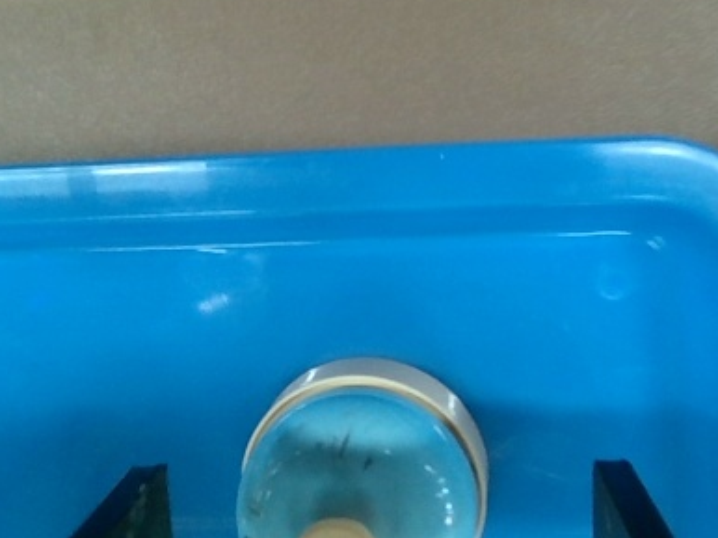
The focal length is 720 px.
The surface at <239, 69> and the bell at <361, 492>: distance?
1) 328 mm
2) 190 mm
3) 64 mm
4) 110 mm
Answer: 4) 110 mm
Guess how far the bell at <361, 492> is from the lens.
1) 106 mm
2) 165 mm
Answer: 2) 165 mm
Checking: how far is the surface at <676, 88> from my camera right now?
1) 84 mm
2) 171 mm
Answer: 2) 171 mm
From the camera, how far is the surface at <659, 108>?
1) 82 mm
2) 173 mm
3) 119 mm
4) 250 mm
Answer: 2) 173 mm
